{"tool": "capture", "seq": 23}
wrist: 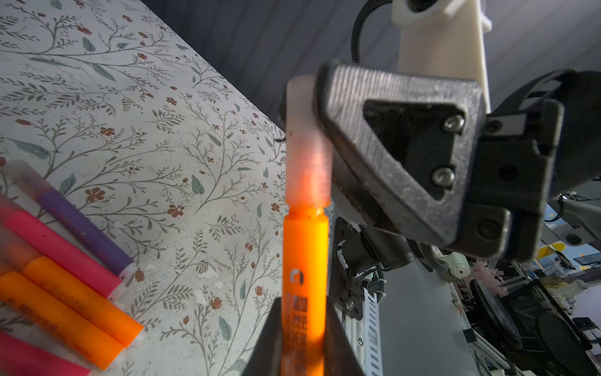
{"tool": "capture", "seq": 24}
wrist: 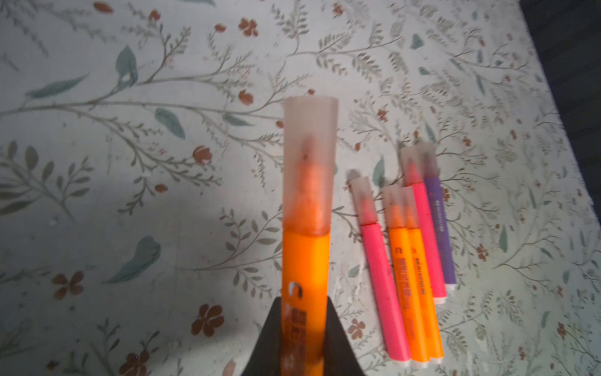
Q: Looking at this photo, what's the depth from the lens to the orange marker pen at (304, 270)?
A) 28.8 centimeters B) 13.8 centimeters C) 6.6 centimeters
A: C
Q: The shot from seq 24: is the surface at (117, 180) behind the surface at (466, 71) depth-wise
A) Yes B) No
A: B
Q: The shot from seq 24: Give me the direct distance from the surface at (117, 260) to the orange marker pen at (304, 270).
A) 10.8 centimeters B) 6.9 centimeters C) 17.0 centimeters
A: A
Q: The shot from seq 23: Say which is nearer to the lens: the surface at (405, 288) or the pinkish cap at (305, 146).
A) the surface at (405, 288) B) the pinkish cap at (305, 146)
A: B
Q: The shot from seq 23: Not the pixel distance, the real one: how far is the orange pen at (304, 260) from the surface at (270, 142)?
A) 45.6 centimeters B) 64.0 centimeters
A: A
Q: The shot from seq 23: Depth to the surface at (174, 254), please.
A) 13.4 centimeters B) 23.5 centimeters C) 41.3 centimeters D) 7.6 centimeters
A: B
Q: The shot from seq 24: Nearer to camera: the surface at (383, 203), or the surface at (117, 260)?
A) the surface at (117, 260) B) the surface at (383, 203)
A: A
